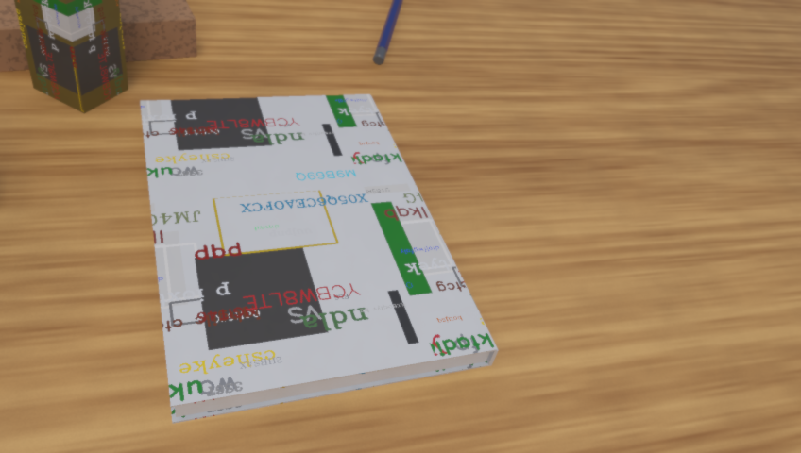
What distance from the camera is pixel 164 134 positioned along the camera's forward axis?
386 millimetres

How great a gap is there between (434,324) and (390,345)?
0.084 feet

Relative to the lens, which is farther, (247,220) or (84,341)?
(247,220)

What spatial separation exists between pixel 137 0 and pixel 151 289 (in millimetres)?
234

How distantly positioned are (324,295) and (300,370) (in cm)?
4.3

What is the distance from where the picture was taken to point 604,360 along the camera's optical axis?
0.339 metres

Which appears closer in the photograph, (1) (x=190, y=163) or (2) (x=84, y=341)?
(2) (x=84, y=341)

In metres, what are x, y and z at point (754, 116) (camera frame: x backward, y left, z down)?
(-0.553, -0.287, -0.089)

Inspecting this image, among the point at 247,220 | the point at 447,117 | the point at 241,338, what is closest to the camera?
the point at 241,338

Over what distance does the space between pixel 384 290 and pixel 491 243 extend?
0.085 m

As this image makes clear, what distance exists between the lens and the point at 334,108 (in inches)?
17.13

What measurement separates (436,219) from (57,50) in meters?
0.235

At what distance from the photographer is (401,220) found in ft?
1.209

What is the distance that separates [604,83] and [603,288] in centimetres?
23.5

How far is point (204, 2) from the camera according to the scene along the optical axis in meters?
0.533

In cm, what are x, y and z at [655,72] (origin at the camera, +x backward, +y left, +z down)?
(-58.1, -21.6, -13.1)

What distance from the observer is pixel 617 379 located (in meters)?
0.331

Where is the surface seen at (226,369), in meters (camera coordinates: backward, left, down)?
(-0.282, 0.072, 0.059)

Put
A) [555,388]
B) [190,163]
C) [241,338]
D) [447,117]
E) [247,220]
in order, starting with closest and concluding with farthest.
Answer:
1. [241,338]
2. [555,388]
3. [247,220]
4. [190,163]
5. [447,117]

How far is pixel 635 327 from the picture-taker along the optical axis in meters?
0.359

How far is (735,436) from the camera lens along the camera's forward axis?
1.046 feet

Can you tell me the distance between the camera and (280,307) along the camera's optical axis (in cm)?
31.1
